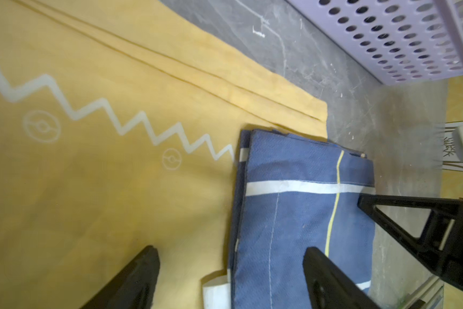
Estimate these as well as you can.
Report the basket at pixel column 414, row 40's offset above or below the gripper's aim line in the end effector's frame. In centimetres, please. up by 10.2 centimetres
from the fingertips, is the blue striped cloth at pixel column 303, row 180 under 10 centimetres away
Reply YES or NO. YES
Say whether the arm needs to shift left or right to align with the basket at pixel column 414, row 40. right
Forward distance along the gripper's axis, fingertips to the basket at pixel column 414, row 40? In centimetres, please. 13.7 centimetres
